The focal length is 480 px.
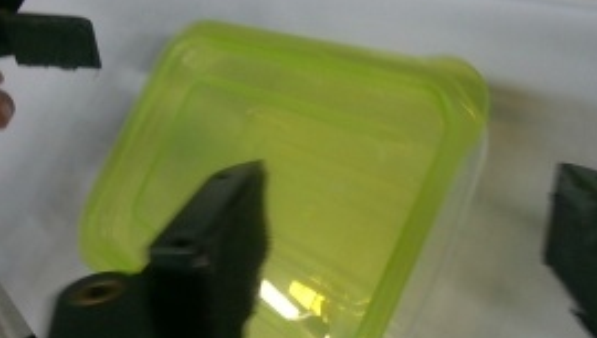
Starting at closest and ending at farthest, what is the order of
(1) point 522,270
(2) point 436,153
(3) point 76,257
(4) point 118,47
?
(1) point 522,270 → (2) point 436,153 → (3) point 76,257 → (4) point 118,47

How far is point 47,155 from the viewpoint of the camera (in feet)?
1.180

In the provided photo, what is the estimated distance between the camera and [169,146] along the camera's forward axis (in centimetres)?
27.5

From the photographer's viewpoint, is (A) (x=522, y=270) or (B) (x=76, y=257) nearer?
(A) (x=522, y=270)

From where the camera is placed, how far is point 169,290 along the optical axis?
0.249 feet

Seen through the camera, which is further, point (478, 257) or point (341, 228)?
point (341, 228)

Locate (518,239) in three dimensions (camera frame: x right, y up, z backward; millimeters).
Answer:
(72, -23, -150)

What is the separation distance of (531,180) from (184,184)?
0.171m

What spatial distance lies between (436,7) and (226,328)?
0.549 feet

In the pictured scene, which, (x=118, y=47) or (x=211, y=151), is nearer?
(x=211, y=151)

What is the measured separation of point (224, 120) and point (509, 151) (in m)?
0.147

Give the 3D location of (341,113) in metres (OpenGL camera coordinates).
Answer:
(0.019, 0.024, -0.210)

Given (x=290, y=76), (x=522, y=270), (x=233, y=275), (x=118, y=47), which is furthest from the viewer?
(x=118, y=47)

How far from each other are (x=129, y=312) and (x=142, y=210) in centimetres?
20.8

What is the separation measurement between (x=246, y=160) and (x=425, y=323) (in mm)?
117

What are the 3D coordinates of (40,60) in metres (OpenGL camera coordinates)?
(-0.123, 0.052, -0.249)

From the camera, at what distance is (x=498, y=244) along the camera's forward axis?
153mm

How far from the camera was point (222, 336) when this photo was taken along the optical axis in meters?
0.080

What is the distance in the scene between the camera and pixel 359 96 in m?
0.207

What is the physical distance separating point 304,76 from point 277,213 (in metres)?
0.066

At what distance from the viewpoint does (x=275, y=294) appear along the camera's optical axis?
0.201 metres

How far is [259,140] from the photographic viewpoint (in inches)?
9.26

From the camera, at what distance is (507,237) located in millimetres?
152
